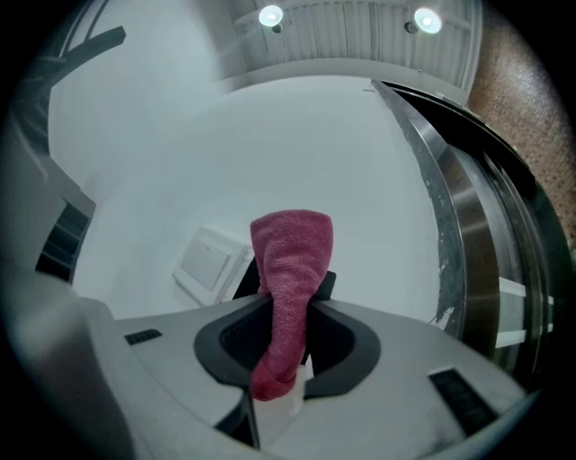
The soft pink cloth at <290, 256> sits 4 inches from the camera.
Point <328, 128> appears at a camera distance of 10 inches.
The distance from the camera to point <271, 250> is 4 inches.
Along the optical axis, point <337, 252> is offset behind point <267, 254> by 1 inch.
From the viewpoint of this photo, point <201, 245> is 6 inches away.
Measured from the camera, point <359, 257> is 5 inches away.
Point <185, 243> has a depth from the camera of 6 inches.
